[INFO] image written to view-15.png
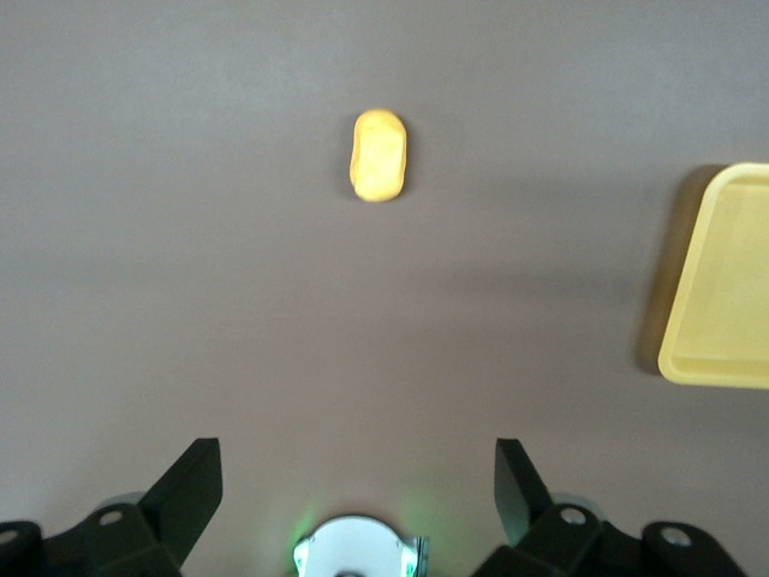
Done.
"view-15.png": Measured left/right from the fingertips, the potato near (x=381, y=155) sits 3 millimetres to the right.
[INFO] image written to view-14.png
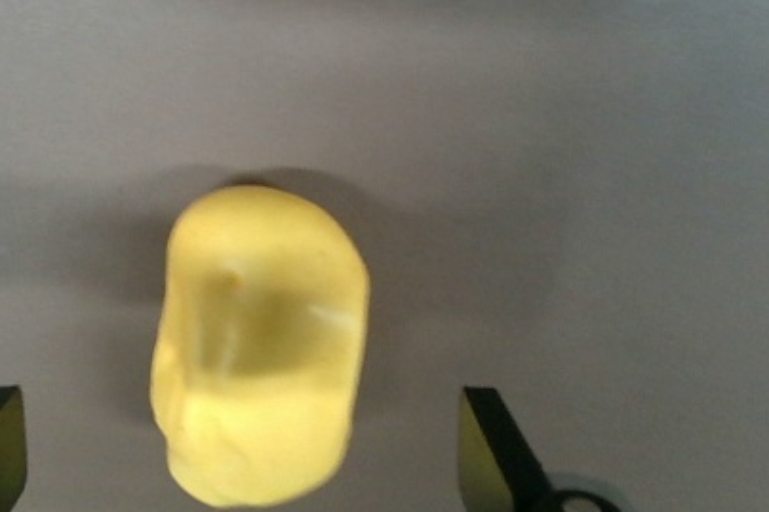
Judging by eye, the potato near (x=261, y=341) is 167 millimetres from the camera.
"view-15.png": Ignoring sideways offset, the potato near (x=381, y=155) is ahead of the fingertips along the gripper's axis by 314 millimetres.
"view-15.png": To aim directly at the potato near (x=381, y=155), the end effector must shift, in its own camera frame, up.
